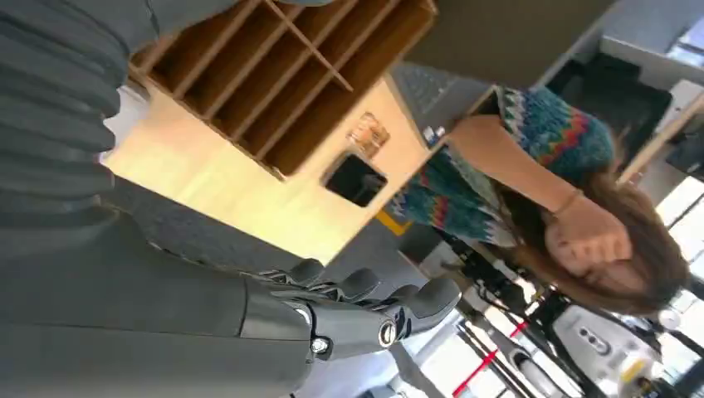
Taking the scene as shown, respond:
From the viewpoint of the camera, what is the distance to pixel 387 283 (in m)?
3.18

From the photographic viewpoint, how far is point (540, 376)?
1.70m

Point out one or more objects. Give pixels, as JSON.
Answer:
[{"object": "card", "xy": [368, 133]}, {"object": "phone", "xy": [355, 180]}]
